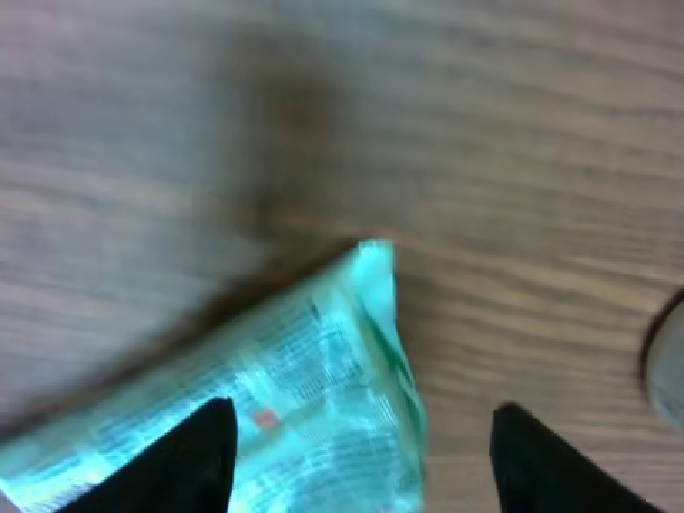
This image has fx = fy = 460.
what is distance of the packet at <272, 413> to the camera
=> 5.3 inches
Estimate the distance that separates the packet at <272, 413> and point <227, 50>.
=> 3.8 inches
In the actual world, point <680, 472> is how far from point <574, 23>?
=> 7.6 inches
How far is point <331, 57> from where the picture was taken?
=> 4.5 inches
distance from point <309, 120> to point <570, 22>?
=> 2.9 inches
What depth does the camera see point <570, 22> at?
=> 4.7 inches
